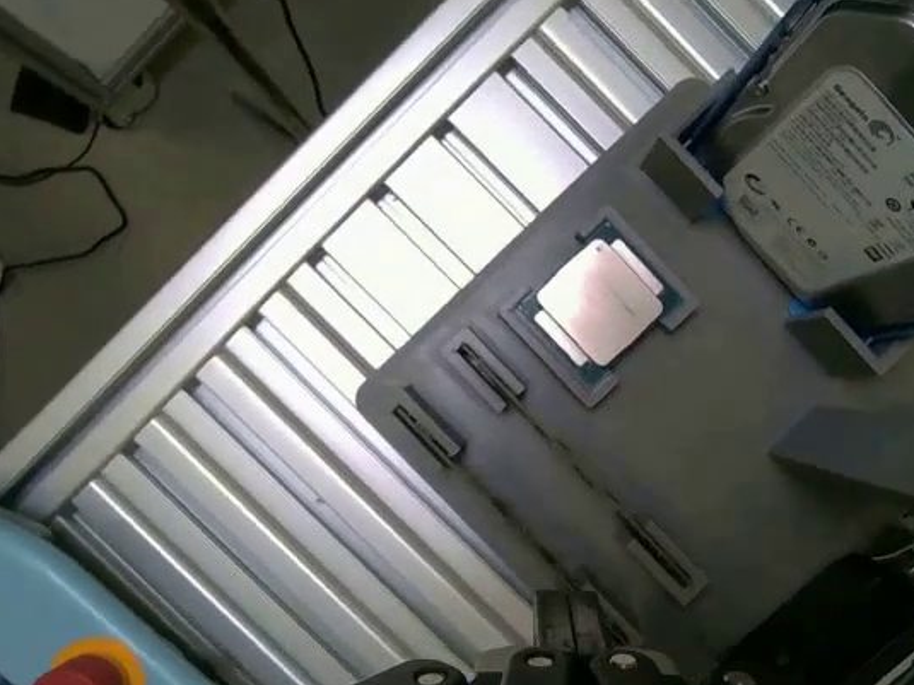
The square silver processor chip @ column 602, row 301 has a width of 4.8 centimetres.
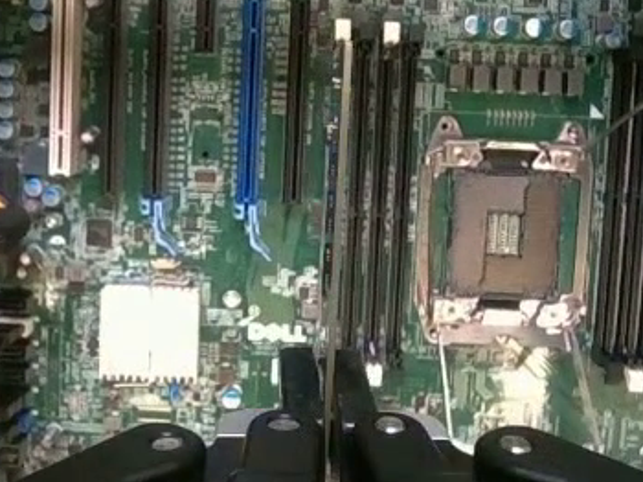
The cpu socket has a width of 7.6 centimetres.
